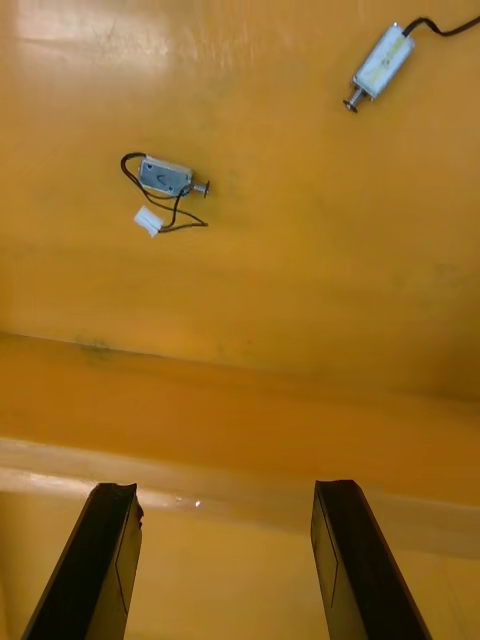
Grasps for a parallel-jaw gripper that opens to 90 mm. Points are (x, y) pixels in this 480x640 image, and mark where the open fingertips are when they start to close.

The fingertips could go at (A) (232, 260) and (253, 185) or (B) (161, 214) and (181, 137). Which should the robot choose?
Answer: B

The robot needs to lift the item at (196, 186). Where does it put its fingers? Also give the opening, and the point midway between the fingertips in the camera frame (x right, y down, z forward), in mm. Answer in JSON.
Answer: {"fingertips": [[169, 217], [185, 136]], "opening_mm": 34, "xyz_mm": [-22, -55, 165]}

